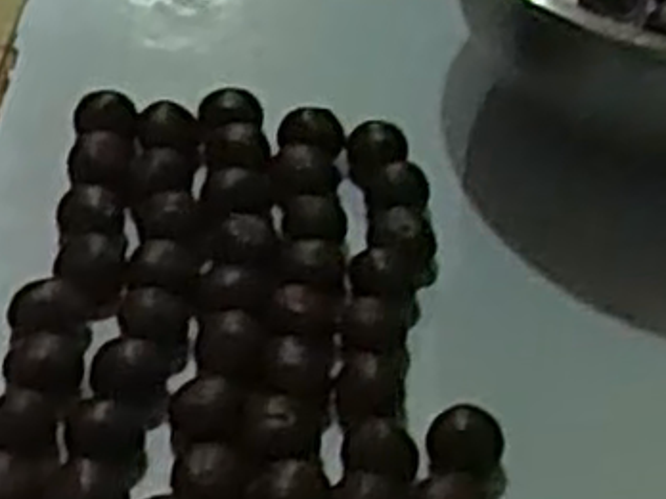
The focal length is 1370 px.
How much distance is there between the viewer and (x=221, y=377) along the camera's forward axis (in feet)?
2.114

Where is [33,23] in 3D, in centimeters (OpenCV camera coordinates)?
(-18.2, -13.7, 82.7)

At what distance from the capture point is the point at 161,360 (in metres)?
0.650

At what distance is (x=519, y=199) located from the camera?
2.673 ft

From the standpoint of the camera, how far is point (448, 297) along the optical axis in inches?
28.65

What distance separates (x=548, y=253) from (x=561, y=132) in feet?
0.267

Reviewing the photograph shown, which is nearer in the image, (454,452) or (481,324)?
(454,452)

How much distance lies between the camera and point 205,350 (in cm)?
66.0

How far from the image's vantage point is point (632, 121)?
0.765m

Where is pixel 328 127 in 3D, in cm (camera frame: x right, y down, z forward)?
(-0.3, -6.8, 76.3)

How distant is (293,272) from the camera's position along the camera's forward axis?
687 millimetres

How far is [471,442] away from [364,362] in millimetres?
64

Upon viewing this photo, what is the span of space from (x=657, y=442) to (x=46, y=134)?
363 mm

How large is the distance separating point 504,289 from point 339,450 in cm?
15.9

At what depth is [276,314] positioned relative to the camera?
0.665m

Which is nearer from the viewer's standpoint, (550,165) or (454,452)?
(454,452)

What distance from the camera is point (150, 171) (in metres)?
0.728

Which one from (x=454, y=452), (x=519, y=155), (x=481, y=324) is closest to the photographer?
(x=454, y=452)

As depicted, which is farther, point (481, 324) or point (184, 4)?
point (184, 4)

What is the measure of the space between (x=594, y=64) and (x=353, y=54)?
0.158 m

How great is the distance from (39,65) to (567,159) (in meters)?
0.313

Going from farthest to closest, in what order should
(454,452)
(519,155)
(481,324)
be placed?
1. (519,155)
2. (481,324)
3. (454,452)

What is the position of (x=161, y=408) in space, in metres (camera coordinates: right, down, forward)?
(-0.080, 0.074, 0.643)
